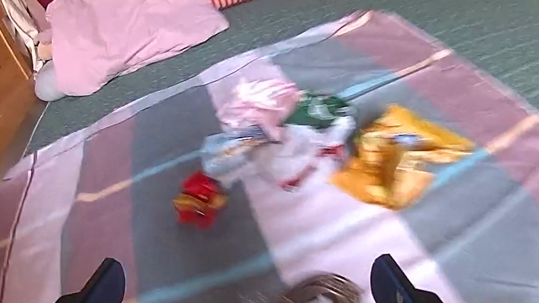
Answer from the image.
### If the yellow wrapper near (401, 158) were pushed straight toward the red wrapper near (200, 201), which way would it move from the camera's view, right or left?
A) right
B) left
B)

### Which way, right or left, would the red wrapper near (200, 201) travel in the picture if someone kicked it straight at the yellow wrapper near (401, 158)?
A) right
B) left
A)

